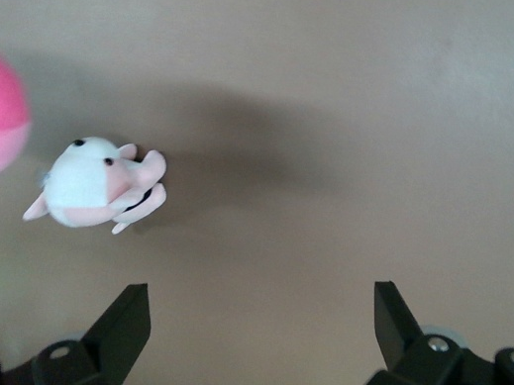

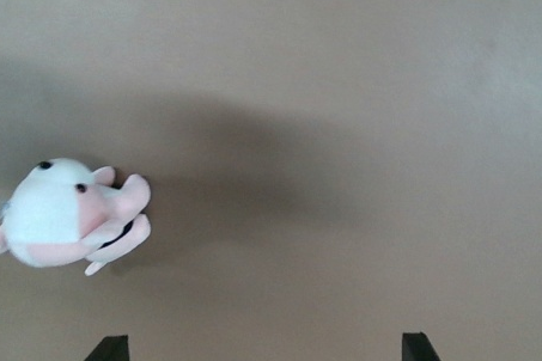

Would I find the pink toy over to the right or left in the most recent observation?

left

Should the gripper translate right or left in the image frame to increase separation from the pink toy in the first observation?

right

